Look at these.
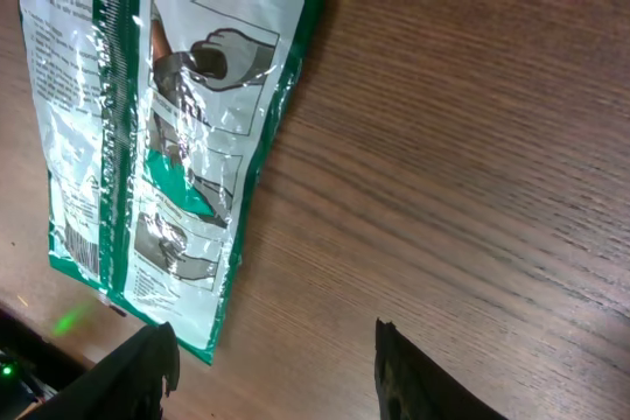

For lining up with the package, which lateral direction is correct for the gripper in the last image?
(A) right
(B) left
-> B
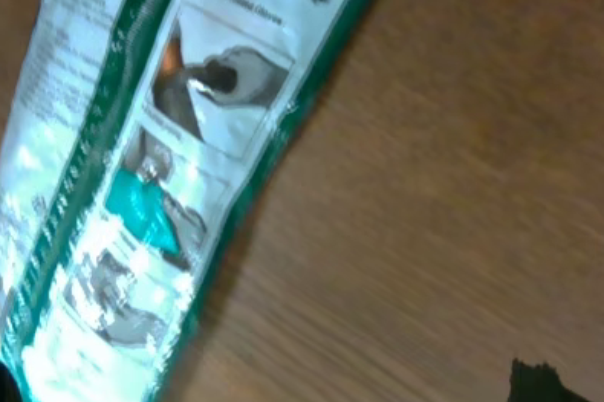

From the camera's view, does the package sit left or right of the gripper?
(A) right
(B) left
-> B
